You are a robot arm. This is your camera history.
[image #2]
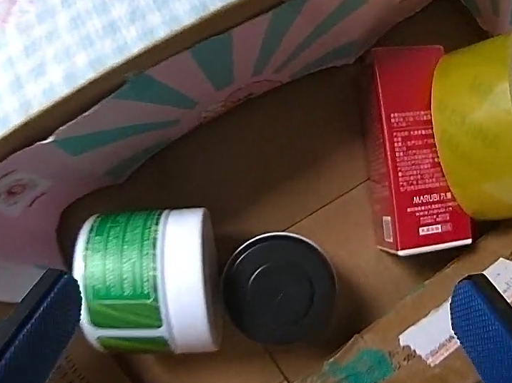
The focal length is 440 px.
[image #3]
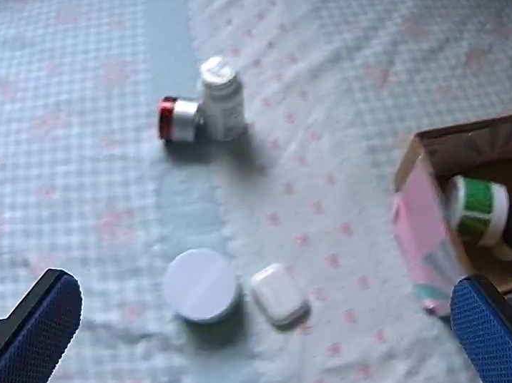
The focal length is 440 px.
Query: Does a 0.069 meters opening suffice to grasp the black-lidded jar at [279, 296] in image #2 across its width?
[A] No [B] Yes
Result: B
